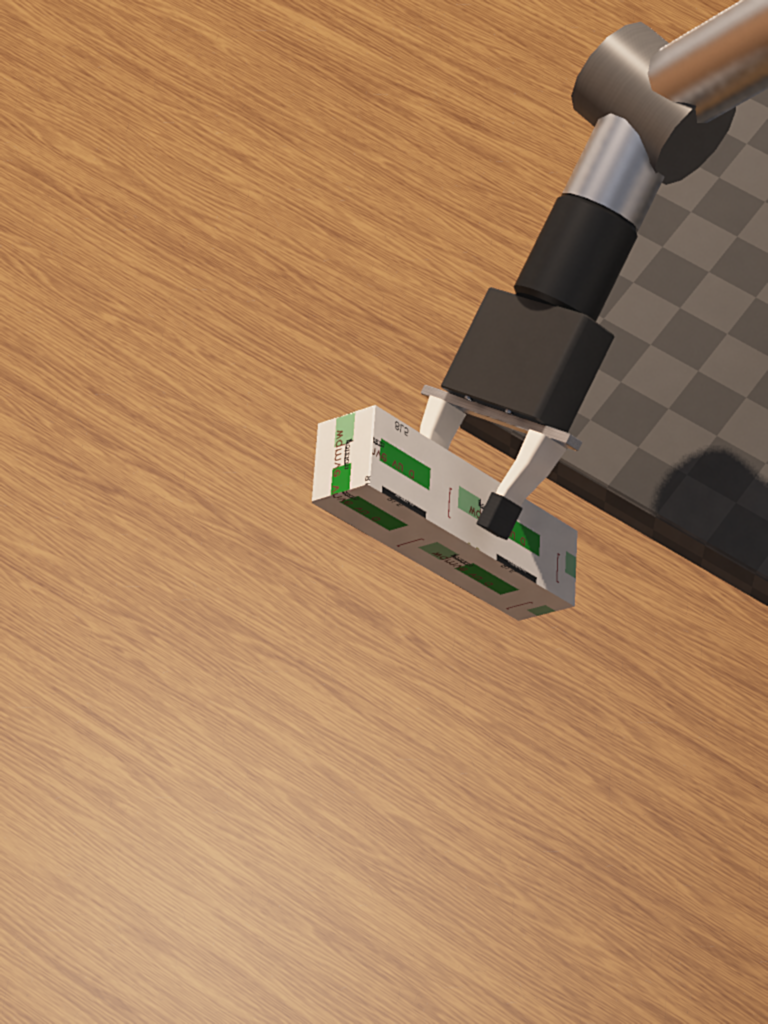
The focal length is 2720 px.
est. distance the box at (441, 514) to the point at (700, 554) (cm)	25
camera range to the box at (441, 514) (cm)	148
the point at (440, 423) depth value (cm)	154
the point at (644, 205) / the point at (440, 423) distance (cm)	17
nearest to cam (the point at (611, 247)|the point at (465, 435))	point at (611, 247)
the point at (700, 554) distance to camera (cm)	167
